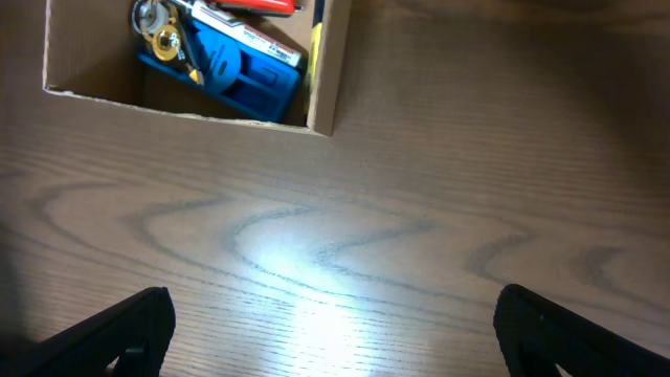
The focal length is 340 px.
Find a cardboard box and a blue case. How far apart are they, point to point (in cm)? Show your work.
Cardboard box: at (94, 71), depth: about 26.4 cm
Blue case: at (252, 82), depth: about 28.9 cm
Difference in the image plane: about 11.9 cm
Depth difference = 28.9 - 26.4 = 2.5 cm
Straight-line distance = sqrt(difference in the image plane^2 + depth difference^2) = sqrt(11.9^2 + 2.5^2) = 12.2 cm
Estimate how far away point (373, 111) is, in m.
0.30
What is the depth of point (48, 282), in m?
0.36
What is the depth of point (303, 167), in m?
0.32
